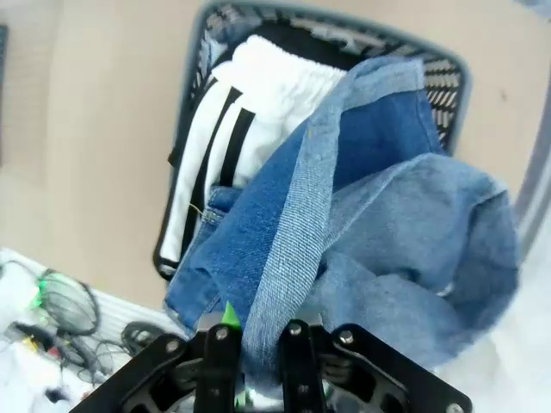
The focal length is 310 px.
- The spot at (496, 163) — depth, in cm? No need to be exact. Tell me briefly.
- Seen from the camera, the spot at (496, 163) lies at a depth of 33 cm.
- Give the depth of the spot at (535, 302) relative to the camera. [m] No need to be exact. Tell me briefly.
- The spot at (535, 302) appears at a camera distance of 1.07 m.
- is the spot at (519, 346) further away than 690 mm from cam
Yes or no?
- yes
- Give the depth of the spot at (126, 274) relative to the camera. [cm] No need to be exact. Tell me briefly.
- The range from the camera to the spot at (126, 274) is 47 cm.
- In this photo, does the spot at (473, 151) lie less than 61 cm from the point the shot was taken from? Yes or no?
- yes
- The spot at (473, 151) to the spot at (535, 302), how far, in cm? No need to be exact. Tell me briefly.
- As the crow flies, the spot at (473, 151) to the spot at (535, 302) is 135 cm.
